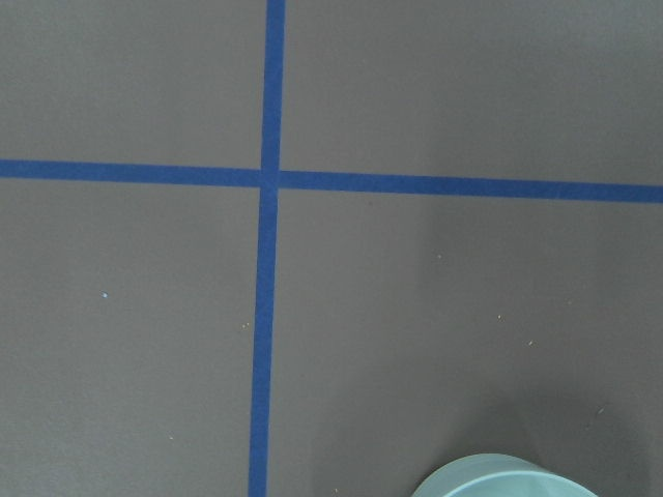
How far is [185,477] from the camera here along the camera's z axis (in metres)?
0.267

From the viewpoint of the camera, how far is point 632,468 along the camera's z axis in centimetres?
27.3

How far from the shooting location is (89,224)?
263mm

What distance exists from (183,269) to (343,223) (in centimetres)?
9.2

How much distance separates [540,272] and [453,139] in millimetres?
89

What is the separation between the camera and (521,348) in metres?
0.270

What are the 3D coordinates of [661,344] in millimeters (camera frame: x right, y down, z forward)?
(188, 53, 273)

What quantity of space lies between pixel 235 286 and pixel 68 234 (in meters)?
0.095

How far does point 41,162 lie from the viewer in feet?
0.858

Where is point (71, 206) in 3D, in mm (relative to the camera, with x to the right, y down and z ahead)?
(-142, -24, 262)

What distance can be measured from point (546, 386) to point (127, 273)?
0.242m

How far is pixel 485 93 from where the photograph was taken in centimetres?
26.7

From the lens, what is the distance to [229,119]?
264 millimetres

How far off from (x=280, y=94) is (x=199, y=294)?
0.389 feet

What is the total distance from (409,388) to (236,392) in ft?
0.316

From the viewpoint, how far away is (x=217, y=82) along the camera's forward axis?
26.3 cm

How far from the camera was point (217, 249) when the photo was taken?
0.265 metres

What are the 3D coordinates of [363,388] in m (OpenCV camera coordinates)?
(0.018, 0.077, 0.269)
